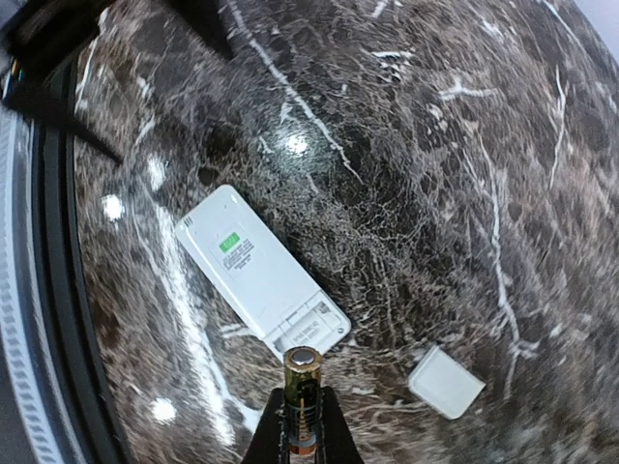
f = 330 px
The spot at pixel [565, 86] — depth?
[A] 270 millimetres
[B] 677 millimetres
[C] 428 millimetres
[A] 270 millimetres
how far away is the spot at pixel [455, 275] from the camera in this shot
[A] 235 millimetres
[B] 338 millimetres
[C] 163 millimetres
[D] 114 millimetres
[A] 235 millimetres
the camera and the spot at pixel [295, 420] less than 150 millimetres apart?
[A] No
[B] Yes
[B] Yes
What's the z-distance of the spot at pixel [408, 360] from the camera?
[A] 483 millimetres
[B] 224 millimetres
[B] 224 millimetres
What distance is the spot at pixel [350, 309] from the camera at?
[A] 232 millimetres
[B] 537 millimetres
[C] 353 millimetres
[A] 232 millimetres
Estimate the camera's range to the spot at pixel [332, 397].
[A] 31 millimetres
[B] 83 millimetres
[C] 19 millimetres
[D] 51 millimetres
[B] 83 millimetres
